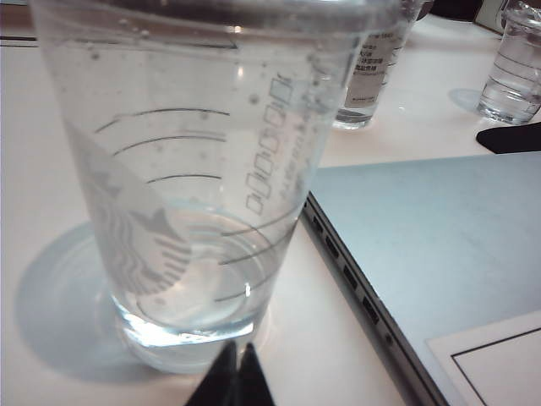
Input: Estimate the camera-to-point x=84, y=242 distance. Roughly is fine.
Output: Estimated at 206 millimeters.
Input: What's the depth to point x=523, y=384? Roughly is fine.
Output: 158 millimeters, roughly.
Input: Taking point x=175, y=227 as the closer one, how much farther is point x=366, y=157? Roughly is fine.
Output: About 230 millimeters.
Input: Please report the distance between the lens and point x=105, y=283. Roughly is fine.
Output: Around 187 millimeters.
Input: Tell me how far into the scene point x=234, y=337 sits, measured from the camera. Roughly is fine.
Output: Roughly 170 millimeters from the viewpoint.
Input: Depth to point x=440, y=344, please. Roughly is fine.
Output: It's roughly 167 millimeters from the lens.
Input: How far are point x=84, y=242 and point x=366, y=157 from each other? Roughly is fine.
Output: 229 millimeters
